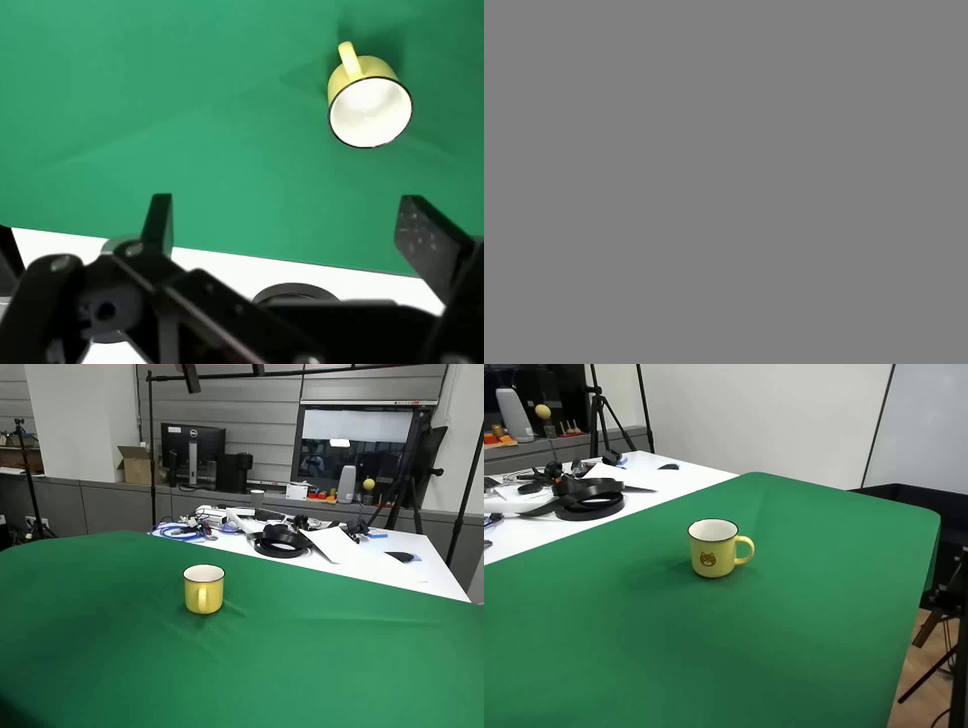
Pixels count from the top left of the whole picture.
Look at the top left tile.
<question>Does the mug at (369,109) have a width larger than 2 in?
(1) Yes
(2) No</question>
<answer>(1) Yes</answer>
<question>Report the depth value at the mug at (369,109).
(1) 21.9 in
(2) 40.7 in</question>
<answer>(1) 21.9 in</answer>
